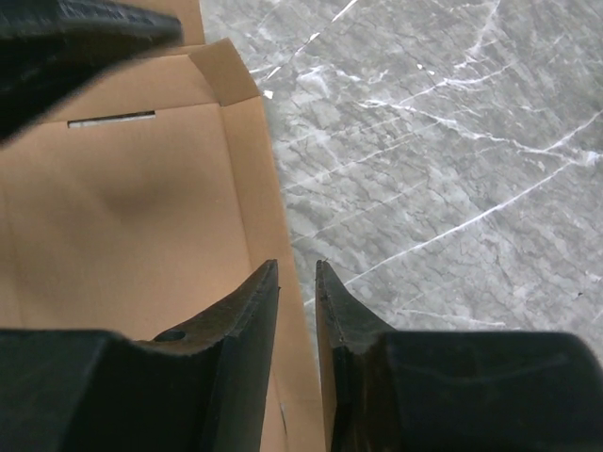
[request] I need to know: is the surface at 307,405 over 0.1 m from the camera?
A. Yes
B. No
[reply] A
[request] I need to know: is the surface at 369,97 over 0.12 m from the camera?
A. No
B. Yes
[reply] B
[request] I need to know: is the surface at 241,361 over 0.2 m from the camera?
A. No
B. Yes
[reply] A
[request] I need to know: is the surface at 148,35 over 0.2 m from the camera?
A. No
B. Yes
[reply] A
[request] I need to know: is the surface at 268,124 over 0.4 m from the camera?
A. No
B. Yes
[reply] A
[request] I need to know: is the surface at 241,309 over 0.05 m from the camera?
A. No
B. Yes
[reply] B
